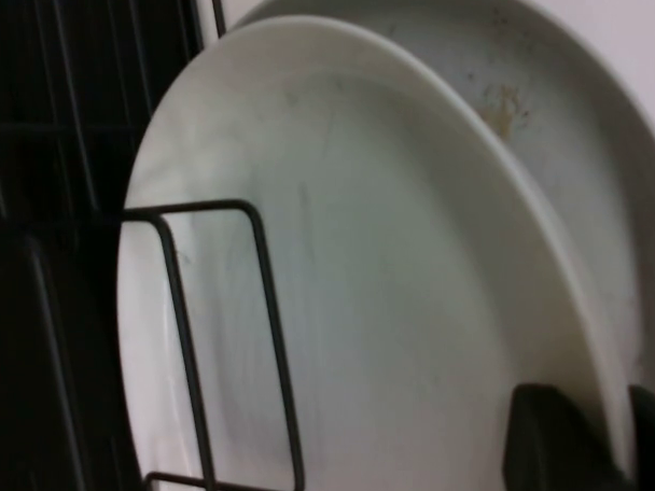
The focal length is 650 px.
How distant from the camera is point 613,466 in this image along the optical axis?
87 millimetres

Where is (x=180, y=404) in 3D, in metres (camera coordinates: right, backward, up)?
(-0.052, -0.231, -0.056)

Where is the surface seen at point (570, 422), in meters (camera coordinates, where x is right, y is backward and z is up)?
(0.036, -0.099, -0.027)

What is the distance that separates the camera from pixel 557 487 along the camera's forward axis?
81mm

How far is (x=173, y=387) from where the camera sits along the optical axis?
9.08 inches

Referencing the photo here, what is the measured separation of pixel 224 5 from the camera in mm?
271

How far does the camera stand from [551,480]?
83 millimetres

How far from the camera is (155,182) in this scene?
0.696 ft

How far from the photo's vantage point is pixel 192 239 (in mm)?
219

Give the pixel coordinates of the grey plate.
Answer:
(553,108)

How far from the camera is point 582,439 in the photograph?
93 millimetres
